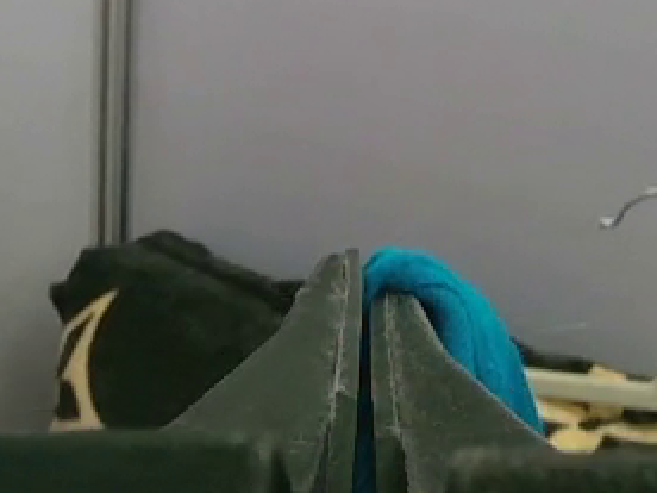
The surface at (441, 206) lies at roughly 0.77 metres from the camera.
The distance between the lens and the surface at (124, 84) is 0.87 metres.
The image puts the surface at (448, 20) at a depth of 0.71 metres.
